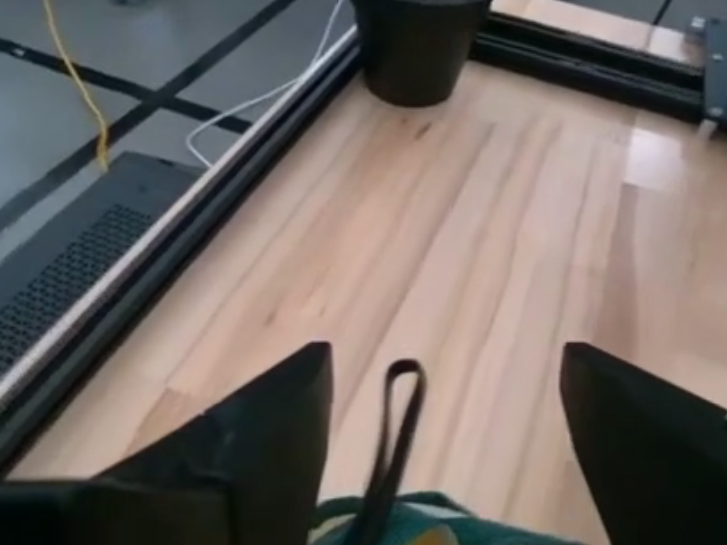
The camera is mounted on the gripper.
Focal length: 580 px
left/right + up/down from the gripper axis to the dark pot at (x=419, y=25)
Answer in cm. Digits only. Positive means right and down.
0.4, -8.1
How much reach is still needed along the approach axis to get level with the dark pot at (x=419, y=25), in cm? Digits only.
37.3
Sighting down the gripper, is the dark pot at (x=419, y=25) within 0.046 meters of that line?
No
